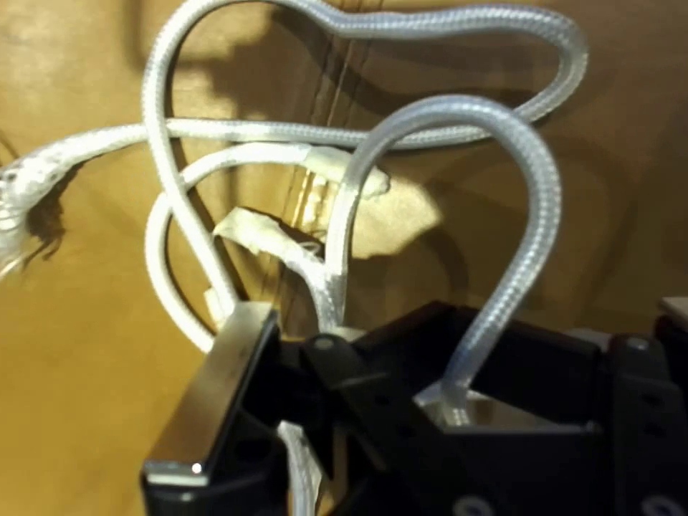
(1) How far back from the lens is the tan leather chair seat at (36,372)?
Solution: I'd say 20.2 cm.
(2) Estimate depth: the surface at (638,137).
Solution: The surface at (638,137) sits about 16.0 cm away.
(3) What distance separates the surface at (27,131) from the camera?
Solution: About 18.2 cm.
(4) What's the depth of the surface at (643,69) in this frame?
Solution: The depth is 15.7 cm.
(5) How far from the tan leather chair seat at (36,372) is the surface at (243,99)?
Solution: Roughly 13.1 cm in a straight line.
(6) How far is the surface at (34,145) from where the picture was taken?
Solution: Roughly 18.3 cm from the viewpoint.
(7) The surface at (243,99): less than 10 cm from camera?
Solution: No
